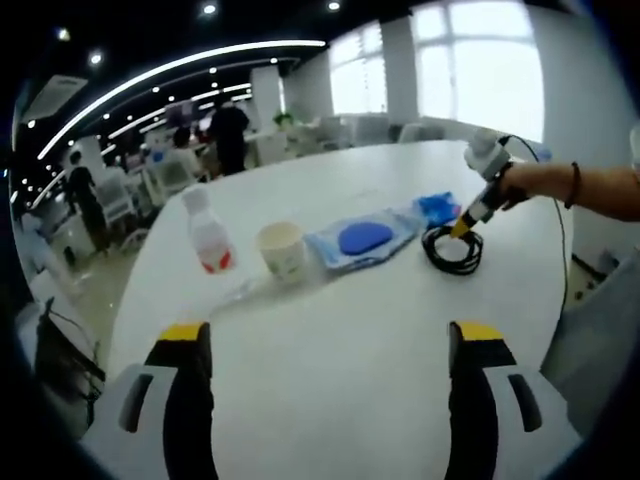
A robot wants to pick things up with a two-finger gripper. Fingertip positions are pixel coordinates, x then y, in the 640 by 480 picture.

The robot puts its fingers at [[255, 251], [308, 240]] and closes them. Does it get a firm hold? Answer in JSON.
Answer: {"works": true}

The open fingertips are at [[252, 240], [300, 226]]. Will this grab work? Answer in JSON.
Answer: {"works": false, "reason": "misses"}

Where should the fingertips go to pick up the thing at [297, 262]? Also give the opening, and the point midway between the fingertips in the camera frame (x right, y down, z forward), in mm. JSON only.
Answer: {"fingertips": [[254, 259], [311, 245]], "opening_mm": 88, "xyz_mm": [-67, 26, 308]}

